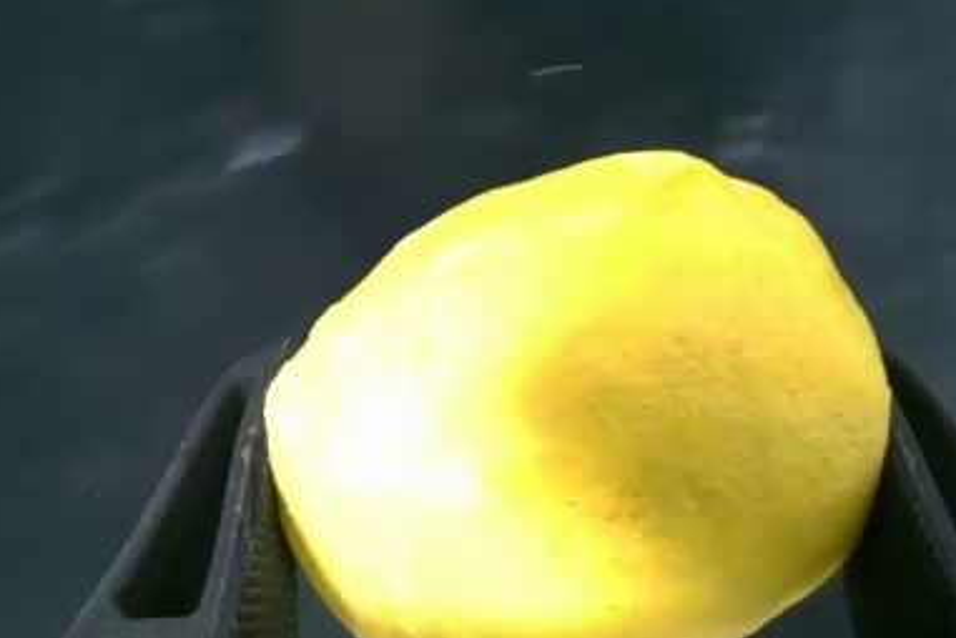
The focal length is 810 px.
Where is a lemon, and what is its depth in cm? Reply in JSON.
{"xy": [578, 410], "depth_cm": 7.7}
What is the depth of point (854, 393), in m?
0.087
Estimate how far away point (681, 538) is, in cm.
8.0
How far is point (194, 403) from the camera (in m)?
0.168
